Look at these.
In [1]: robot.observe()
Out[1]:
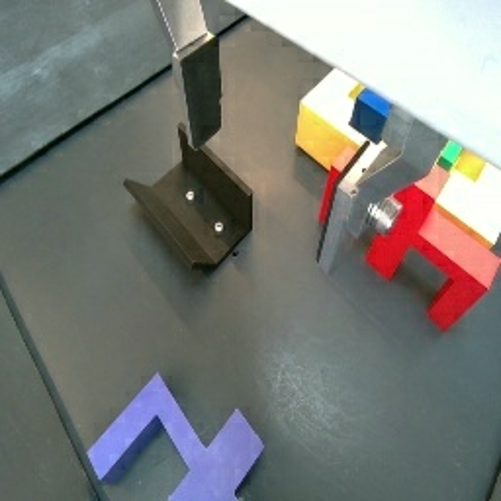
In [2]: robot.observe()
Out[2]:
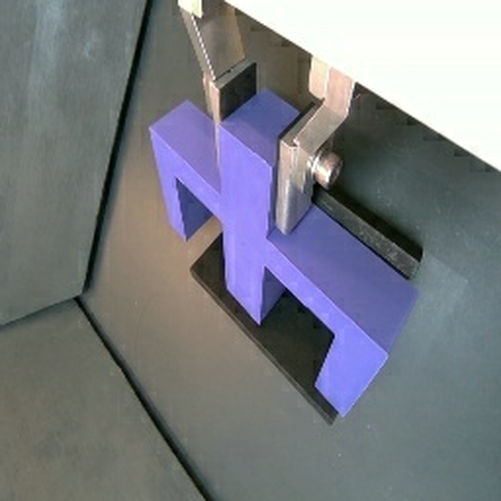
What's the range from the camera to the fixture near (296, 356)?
roughly 189 millimetres
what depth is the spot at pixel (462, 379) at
roughly 169 millimetres
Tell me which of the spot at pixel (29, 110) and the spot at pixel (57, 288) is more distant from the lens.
the spot at pixel (57, 288)
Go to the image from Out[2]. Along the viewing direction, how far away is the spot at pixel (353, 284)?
roughly 132 millimetres
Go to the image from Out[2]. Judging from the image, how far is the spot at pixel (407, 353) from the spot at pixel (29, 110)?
roughly 341 millimetres
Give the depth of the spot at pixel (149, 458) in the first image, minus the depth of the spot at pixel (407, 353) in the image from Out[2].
72 millimetres
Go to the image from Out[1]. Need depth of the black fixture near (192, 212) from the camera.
roughly 359 millimetres
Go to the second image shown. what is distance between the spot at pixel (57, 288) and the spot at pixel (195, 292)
roughly 178 millimetres
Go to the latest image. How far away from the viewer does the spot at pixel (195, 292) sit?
roughly 268 millimetres
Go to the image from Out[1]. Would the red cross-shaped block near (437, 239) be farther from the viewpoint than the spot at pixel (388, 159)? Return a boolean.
true
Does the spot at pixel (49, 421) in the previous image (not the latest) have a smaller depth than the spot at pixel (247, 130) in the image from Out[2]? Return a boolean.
false
